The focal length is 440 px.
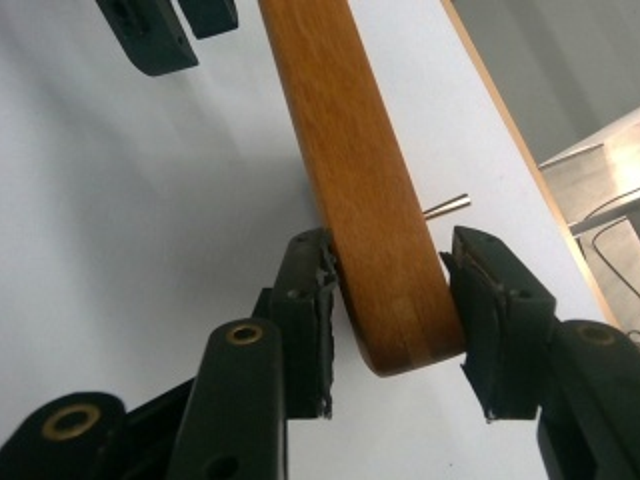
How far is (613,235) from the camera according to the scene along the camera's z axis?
2.007 m

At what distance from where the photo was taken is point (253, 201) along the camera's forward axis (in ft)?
0.757

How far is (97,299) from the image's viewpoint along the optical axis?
0.178 m

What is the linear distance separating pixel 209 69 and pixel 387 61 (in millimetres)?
152

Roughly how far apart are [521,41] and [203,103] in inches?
67.31

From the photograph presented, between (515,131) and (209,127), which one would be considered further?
(515,131)

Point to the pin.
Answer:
[447, 205]

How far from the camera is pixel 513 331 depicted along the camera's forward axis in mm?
73

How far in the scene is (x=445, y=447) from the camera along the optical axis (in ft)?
0.771

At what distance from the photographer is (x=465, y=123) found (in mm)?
366

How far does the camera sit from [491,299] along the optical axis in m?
0.078

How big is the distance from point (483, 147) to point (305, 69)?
29.3 cm

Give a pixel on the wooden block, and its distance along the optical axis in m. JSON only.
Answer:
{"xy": [363, 181], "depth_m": 0.103}

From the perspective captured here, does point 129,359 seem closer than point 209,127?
Yes

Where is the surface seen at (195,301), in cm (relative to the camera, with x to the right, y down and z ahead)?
(-5.5, 2.7, 19.7)

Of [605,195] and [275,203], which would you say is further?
[605,195]

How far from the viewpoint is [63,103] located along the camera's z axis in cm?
19.9

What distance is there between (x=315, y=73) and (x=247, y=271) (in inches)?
4.74

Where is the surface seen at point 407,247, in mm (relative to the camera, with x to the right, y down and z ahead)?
(20, 2, 96)
